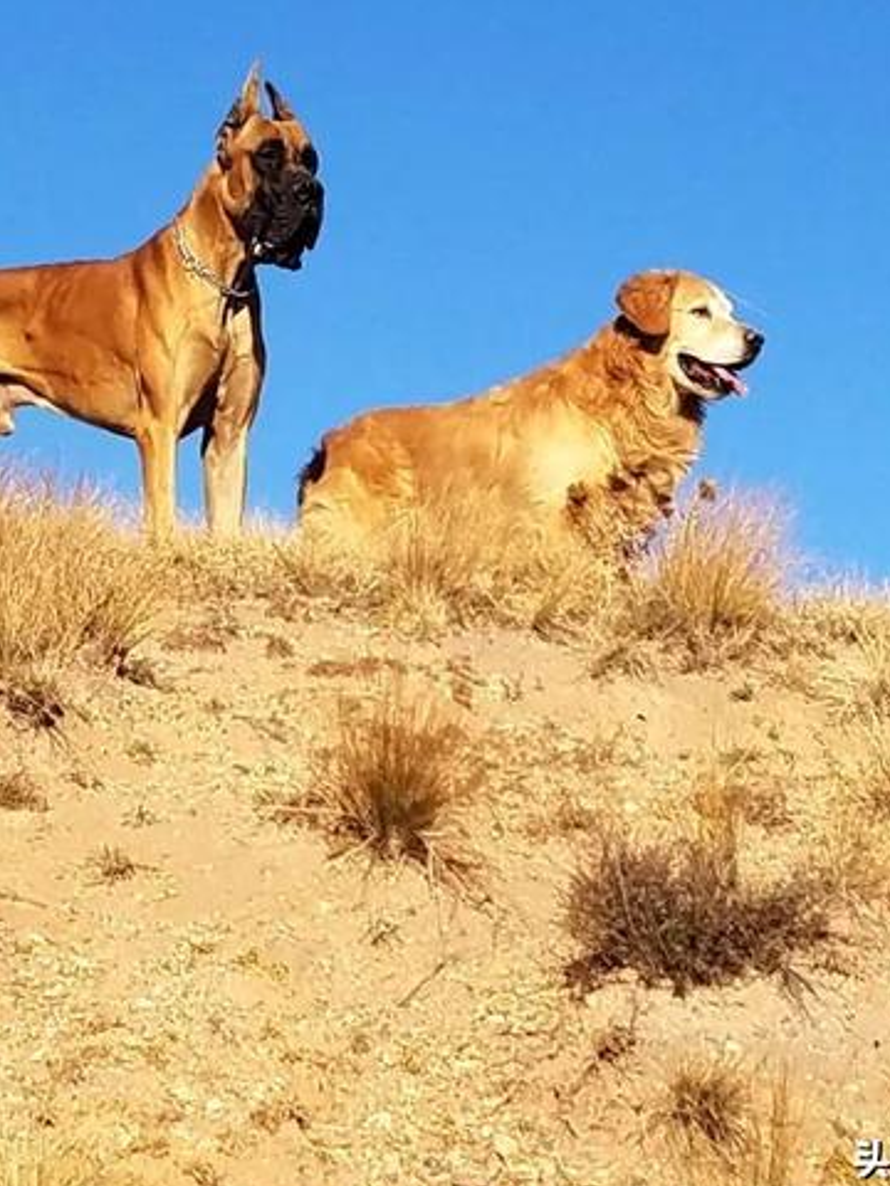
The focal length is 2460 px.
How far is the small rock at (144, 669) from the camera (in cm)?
1106.6
